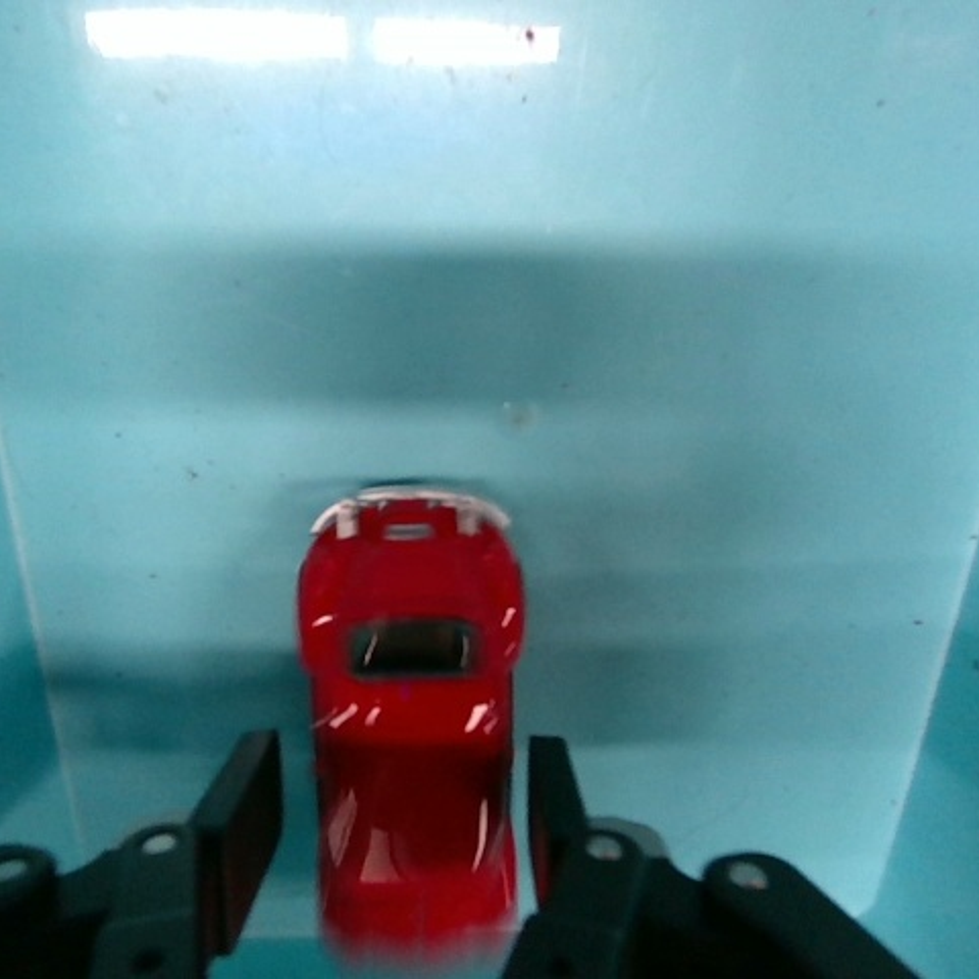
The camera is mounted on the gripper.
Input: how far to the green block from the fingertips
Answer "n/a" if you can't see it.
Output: n/a
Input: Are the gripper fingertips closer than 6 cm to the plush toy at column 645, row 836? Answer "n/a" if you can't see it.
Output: n/a
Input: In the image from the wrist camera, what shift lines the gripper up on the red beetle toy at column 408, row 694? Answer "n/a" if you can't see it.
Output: The alignment correction needed for the red beetle toy at column 408, row 694 in the end effector's frame is 0.1 cm to the right and 2.5 cm up.
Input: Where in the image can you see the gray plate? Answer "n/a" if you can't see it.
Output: n/a
